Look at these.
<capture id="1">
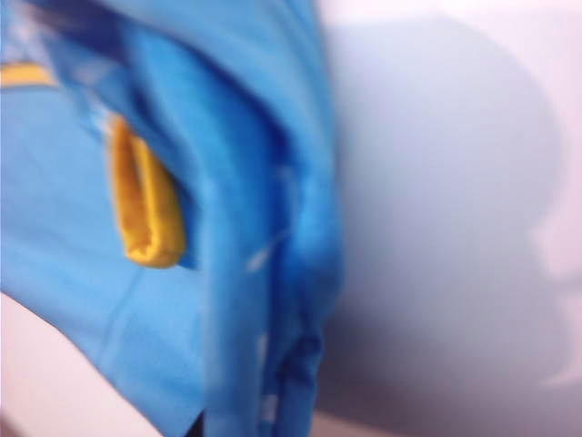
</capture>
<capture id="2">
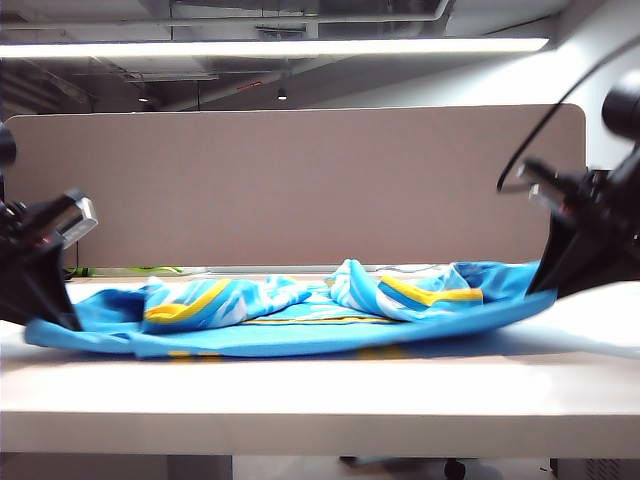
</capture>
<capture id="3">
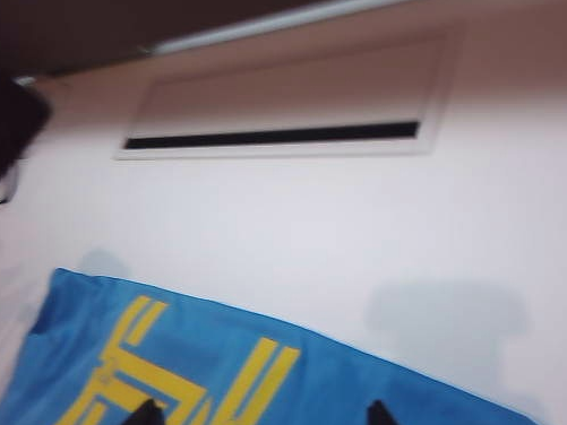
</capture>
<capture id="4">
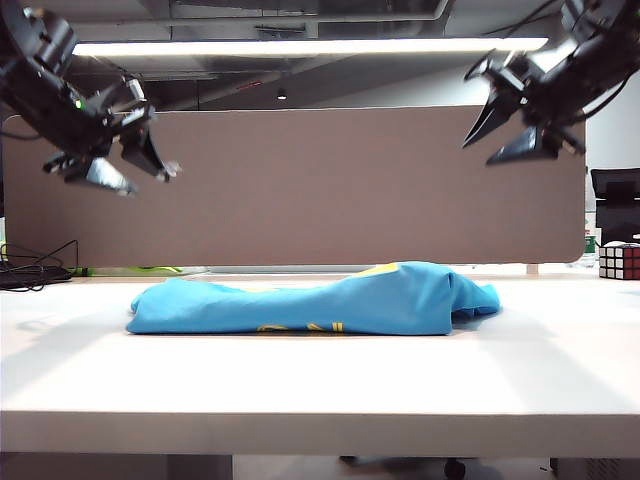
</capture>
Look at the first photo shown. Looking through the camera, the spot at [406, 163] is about 12 cm away.
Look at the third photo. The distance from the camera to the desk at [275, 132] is 47 cm.
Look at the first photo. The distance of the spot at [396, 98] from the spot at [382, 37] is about 2 cm.
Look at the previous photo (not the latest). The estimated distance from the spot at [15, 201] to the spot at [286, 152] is 45 cm.
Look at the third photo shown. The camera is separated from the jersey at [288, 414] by 30 cm.
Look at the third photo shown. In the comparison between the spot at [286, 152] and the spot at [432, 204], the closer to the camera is the spot at [432, 204].
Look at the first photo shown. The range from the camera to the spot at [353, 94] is 13 cm.
